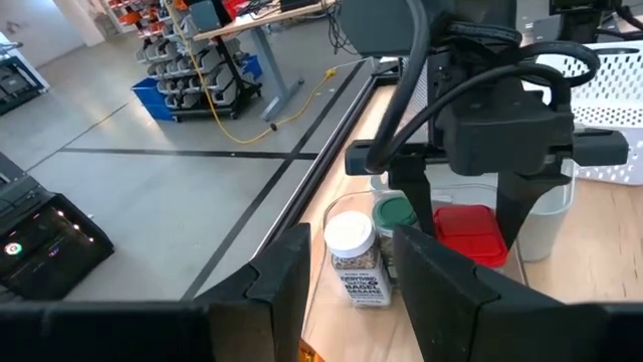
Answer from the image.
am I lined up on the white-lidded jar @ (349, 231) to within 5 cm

no

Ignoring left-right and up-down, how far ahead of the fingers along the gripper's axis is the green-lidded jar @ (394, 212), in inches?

7 in more.

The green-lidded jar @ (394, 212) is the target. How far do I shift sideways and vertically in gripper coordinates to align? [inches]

The gripper should go 2 in right and 3 in down.

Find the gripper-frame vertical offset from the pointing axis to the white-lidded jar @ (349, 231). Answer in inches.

You'd move 3 in down.

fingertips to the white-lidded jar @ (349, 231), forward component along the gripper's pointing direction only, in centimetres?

The white-lidded jar @ (349, 231): 16 cm.

